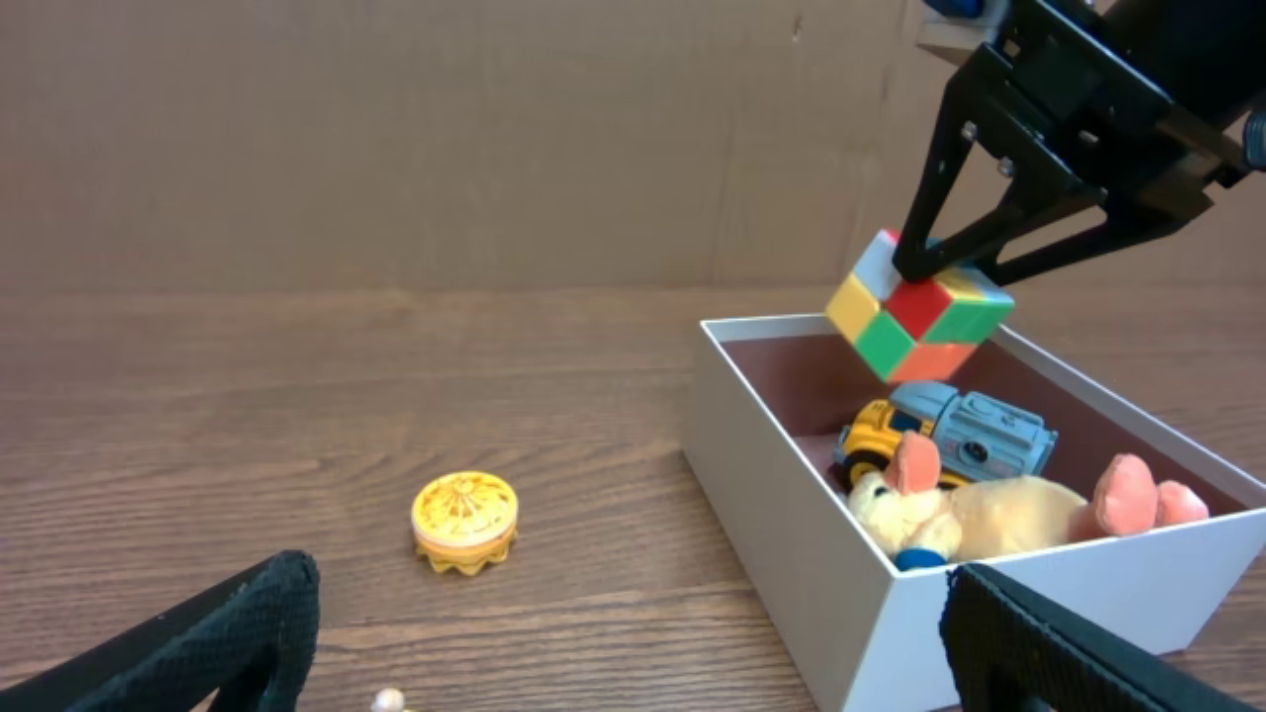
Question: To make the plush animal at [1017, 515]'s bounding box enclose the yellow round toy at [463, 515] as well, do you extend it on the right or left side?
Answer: left

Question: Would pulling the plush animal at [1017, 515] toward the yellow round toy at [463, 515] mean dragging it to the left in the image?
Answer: yes

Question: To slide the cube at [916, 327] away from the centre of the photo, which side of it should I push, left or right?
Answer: left

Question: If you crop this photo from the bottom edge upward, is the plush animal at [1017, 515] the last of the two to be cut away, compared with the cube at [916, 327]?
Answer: no

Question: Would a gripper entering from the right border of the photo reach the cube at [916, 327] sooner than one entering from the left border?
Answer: yes

